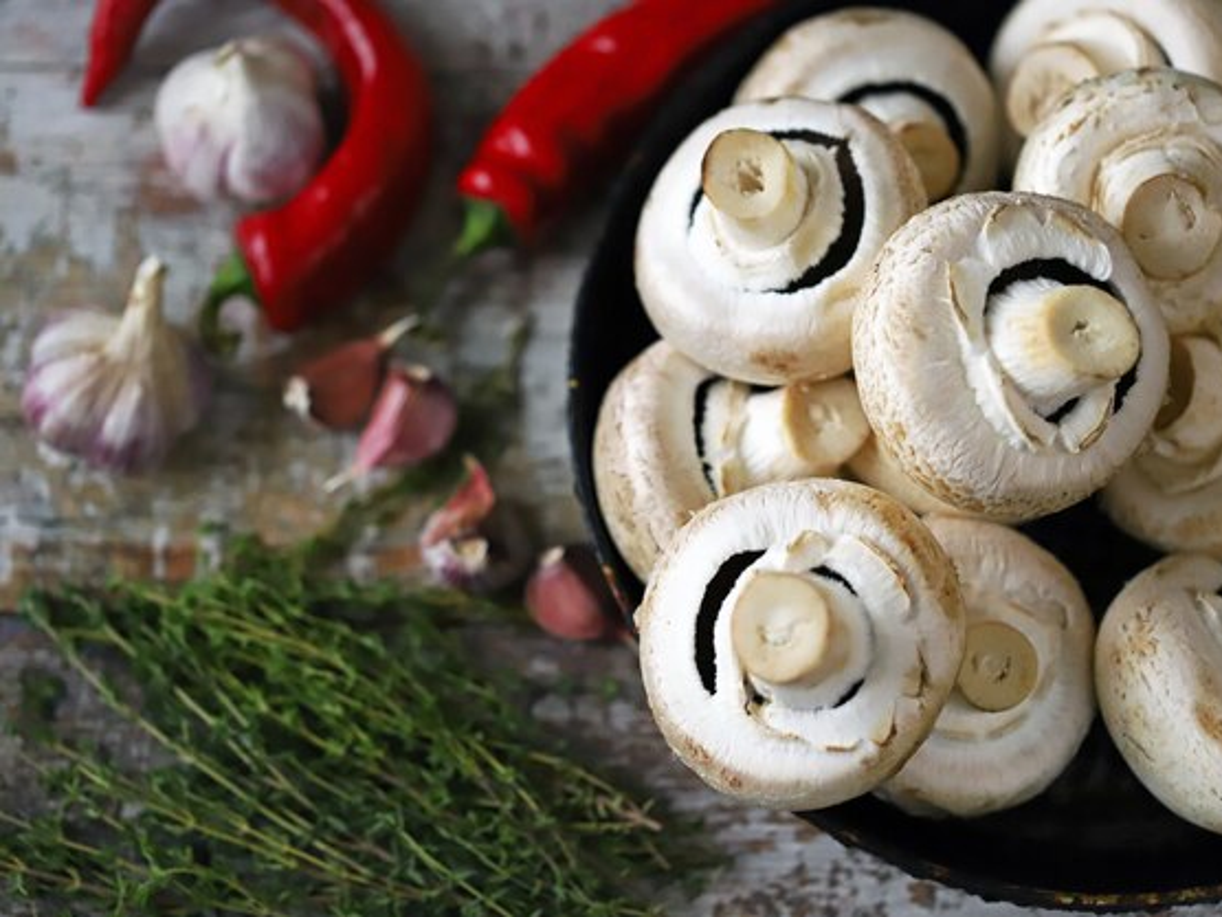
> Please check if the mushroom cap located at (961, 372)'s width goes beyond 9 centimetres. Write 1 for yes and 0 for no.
0
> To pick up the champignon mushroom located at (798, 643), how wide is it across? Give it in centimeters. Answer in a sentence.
A gripper closing on the champignon mushroom located at (798, 643) needs an opening of about 5.9 centimetres.
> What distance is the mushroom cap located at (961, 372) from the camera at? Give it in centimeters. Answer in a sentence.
The distance from the camera to the mushroom cap located at (961, 372) is 41.4 centimetres.
